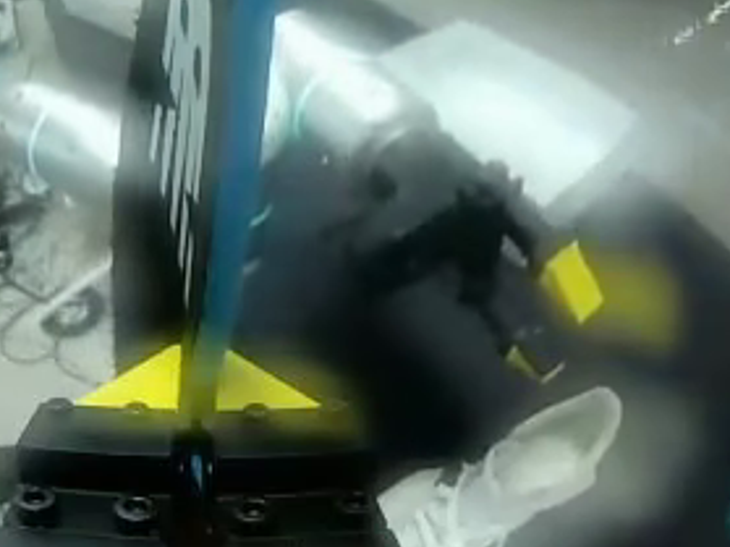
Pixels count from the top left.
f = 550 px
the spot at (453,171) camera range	373 mm.
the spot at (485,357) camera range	615 mm.
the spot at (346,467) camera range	87 mm.
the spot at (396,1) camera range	2750 mm.
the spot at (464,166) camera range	377 mm.
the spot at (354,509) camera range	84 mm.
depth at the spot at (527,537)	488 mm.
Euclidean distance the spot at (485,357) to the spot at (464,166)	299 mm.
